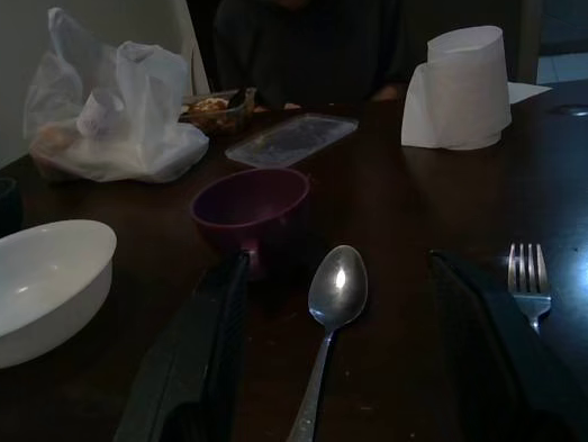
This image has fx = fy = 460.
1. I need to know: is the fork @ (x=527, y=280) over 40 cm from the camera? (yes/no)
no
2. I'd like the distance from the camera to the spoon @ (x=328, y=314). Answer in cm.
30.1 cm
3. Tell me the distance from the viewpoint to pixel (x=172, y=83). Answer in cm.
58.1 cm
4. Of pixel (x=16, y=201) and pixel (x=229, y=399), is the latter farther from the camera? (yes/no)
no
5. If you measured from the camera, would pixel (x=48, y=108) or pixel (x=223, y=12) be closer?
pixel (x=48, y=108)
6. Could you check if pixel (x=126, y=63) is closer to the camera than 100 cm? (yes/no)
yes
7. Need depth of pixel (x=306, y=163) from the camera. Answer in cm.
55.4 cm
